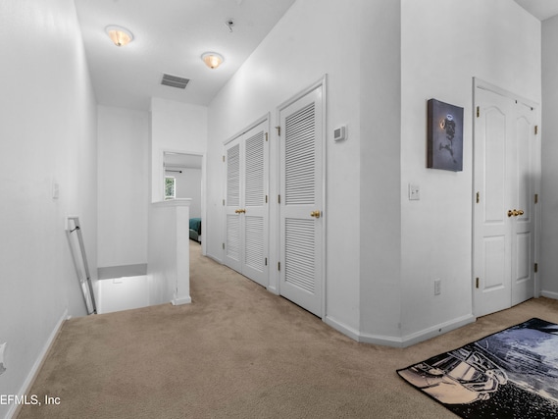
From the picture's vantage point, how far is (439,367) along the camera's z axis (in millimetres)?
1705

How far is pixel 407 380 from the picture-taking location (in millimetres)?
1562

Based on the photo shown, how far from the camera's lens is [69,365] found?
1.61 meters

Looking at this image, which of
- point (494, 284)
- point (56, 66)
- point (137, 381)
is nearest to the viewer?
point (137, 381)

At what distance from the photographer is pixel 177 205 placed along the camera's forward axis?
8.92ft

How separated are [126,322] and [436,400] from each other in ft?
7.29

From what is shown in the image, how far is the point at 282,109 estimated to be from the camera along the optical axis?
9.82 ft

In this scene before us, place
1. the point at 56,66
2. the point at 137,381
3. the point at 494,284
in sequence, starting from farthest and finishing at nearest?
the point at 494,284, the point at 56,66, the point at 137,381

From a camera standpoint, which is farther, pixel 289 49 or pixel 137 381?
pixel 289 49

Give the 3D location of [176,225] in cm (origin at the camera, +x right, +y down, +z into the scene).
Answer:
(-103, 16, 269)

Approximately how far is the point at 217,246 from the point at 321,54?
3.43m

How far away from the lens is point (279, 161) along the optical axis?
3.04m

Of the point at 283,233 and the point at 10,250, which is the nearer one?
the point at 10,250

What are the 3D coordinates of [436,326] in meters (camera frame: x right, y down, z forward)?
(1.18, 0.88, 2.13)

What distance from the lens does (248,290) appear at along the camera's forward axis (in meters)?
3.16

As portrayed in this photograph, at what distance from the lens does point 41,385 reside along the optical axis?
4.67 ft

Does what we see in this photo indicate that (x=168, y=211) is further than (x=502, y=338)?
Yes

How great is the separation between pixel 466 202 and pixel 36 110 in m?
3.11

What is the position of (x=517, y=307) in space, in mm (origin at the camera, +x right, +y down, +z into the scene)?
(2298, 950, 2779)

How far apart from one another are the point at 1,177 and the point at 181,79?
3.87 m

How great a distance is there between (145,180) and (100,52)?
8.39ft

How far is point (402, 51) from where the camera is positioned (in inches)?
74.9

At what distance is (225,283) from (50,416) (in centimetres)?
228
